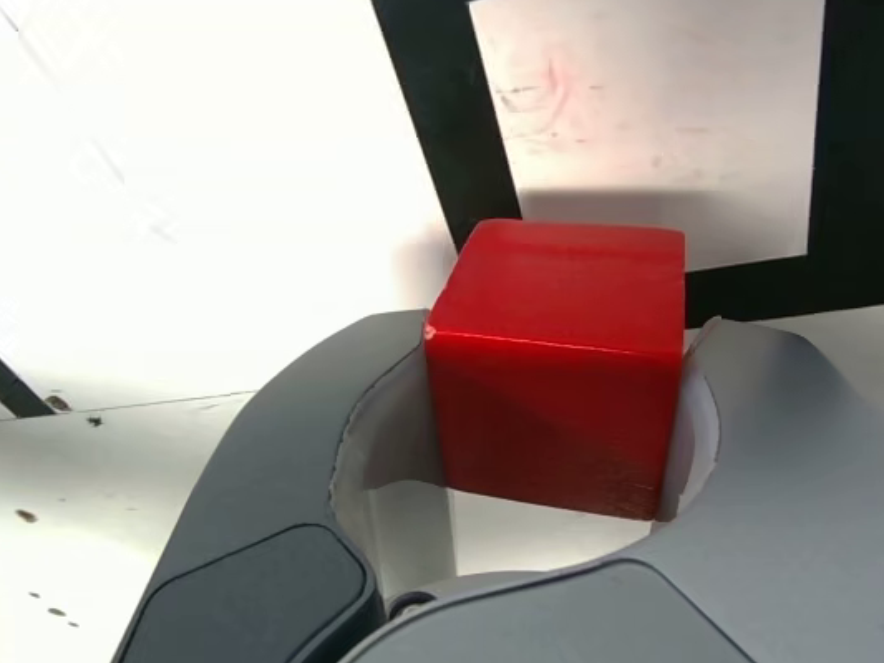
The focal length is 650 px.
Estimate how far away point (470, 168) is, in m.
0.14
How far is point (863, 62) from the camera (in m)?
0.12
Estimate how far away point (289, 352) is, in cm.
19.7
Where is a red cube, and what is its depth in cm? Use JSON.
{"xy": [554, 327], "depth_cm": 10.1}
